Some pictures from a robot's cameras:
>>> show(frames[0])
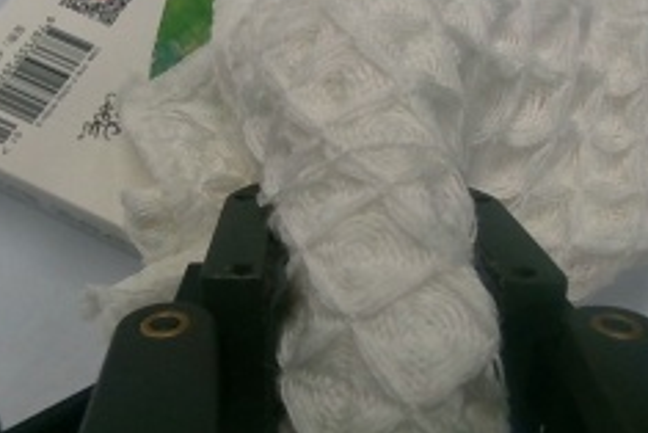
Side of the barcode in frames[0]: left.
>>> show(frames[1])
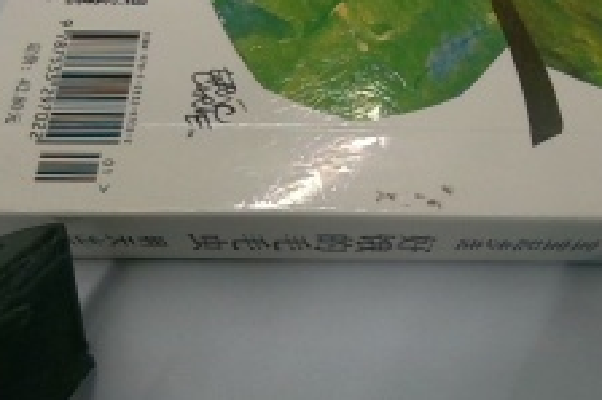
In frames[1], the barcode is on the left.
